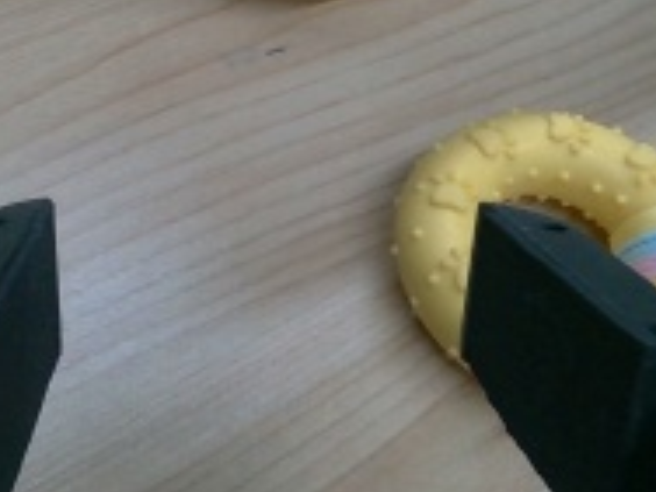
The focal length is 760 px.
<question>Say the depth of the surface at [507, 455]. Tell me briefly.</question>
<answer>The surface at [507, 455] appears at a camera distance of 16.2 cm.</answer>
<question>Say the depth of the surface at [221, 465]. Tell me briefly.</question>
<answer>The surface at [221, 465] appears at a camera distance of 14.6 cm.</answer>
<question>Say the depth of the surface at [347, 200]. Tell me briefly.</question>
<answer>The surface at [347, 200] appears at a camera distance of 18.3 cm.</answer>
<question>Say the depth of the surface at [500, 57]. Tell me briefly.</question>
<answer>The surface at [500, 57] appears at a camera distance of 21.8 cm.</answer>
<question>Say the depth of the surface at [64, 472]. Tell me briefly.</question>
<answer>The surface at [64, 472] appears at a camera distance of 13.8 cm.</answer>
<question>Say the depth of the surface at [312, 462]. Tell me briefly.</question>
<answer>The surface at [312, 462] appears at a camera distance of 15.1 cm.</answer>
